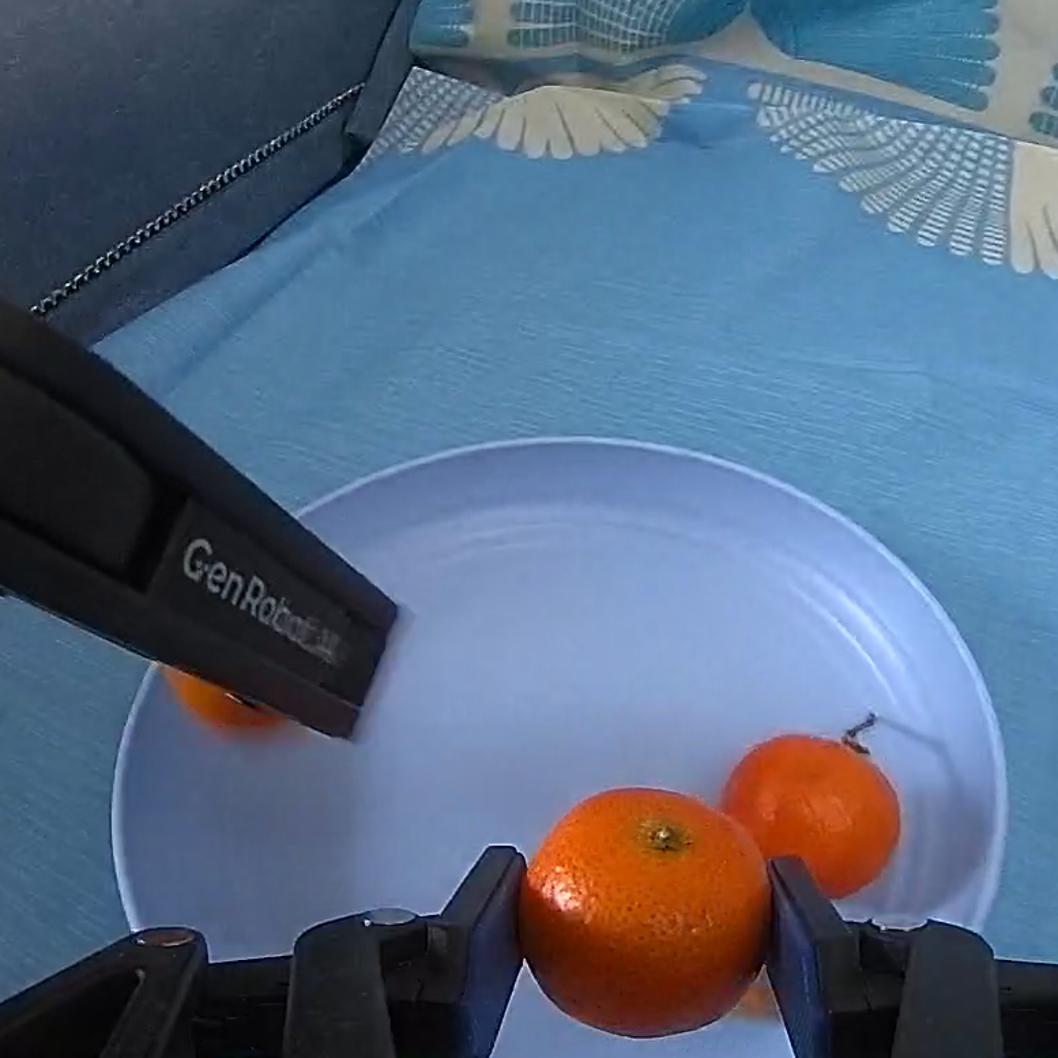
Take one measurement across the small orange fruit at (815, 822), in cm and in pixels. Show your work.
True span ~ 3.4 cm
Edge pixels: (789, 734), (838, 897)
Span in pixels = sqrt((838 - 789)**2 + (897 - 734)**2) = 170 px
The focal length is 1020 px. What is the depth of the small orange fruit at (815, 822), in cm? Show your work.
Depth = focal length * true span / span in pixels = 1020 * 3.4 / 170 = 20.4 cm
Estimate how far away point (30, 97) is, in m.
0.297
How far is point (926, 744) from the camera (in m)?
0.222
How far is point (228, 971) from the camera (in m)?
0.089
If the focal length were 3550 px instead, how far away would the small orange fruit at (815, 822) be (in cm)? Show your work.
Depth = focal length * true span / span in pixels = 3550 * 3.4 / 170 = 71.0 cm
